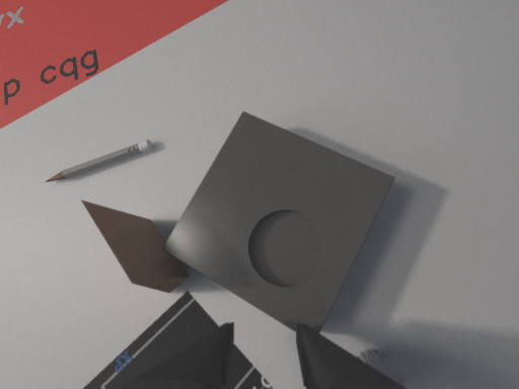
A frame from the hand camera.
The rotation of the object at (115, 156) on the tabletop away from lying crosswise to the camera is 17 deg.
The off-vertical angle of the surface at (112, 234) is 0 deg.
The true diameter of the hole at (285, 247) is 4.3 centimetres.
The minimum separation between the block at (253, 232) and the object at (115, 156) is 6.1 centimetres.
